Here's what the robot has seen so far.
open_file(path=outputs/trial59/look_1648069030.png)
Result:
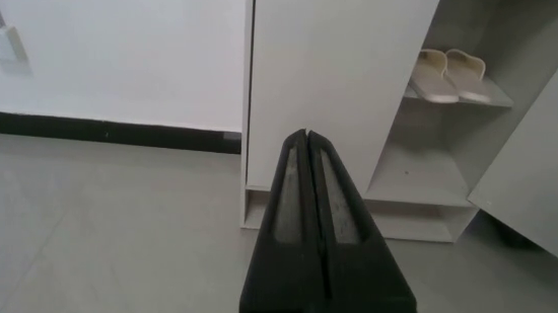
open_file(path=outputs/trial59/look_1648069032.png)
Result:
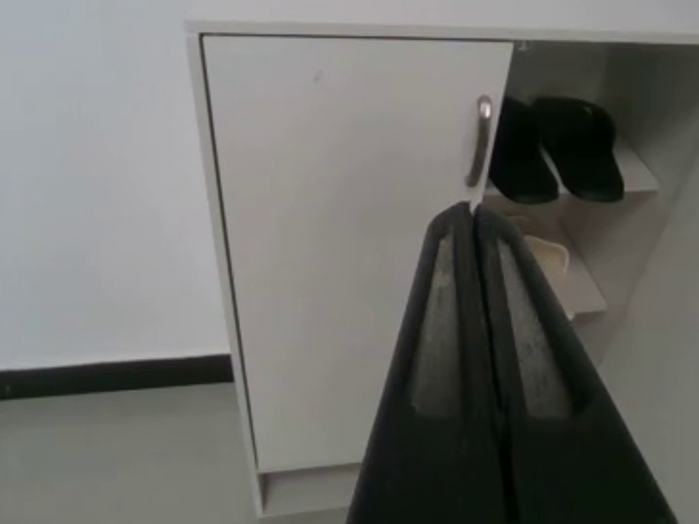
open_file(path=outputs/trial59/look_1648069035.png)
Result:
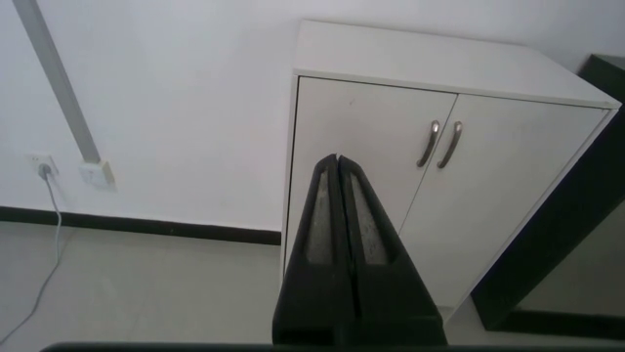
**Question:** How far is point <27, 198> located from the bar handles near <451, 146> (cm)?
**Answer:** It's about 121.9 cm.

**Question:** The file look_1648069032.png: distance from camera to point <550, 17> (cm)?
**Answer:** Somewhere near 47.2 cm.

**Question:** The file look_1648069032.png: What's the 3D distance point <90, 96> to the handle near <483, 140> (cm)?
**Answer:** About 47.6 cm, straight-line.

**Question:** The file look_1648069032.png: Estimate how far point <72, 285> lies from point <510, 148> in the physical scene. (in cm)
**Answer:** It comes to 63.8 cm.

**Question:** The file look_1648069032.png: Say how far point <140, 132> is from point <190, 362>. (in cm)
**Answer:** Approximately 41.5 cm.

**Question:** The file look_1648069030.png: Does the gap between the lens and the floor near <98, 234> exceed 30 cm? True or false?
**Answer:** true

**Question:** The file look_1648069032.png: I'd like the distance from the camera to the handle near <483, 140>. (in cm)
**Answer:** The handle near <483, 140> sits about 50.9 cm away.

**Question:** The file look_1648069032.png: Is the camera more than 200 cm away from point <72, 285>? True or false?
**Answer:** false

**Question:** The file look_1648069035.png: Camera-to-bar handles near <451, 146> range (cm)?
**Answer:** Looks like 50.9 cm.

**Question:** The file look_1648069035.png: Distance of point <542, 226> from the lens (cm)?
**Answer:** The depth is 74.8 cm.

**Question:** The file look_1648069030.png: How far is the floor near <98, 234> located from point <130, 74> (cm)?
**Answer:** About 36.1 cm, straight-line.

